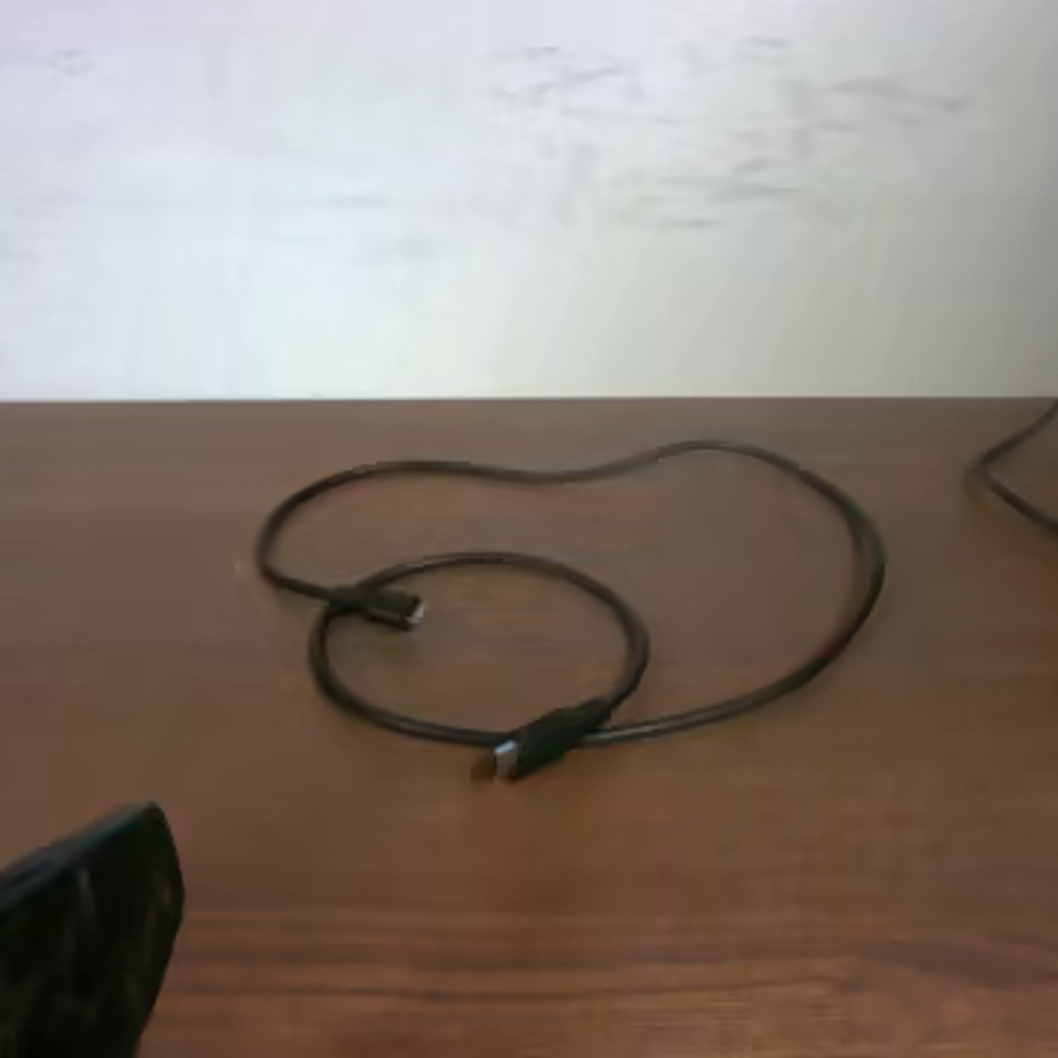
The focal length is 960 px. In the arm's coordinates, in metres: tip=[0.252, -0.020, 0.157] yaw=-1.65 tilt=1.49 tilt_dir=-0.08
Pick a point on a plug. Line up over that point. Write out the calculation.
Plug: at (536, 745)
Going straight down, the gripper lands: below the picture
Offset right in the picture ~ -0.039 m
Offset up in the picture ~ 0.189 m
Picture right, in the arm's axes = (cos(yaw), sin(yaw)) = (cos(-1.65), sin(-1.65)) = (-0.079, -0.997)
Picture up, in the arm's axes = (-sin(yaw), cos(yaw)) = (0.997, -0.079)
Move = offset right * picture right + offset up * picture up = -0.039 * (-0.079, -0.997) + 0.189 * (0.997, -0.079) = (0.192, 0.024) m
Target = tip + move = (0.252, -0.020) + (0.192, 0.024) = (0.444, 0.004) m
Length of the move = sqrt(0.192**2 + 0.024**2) = 0.193 m
Lined up before moving (within 0.02 m)? 0.193 >= 0.02, so no
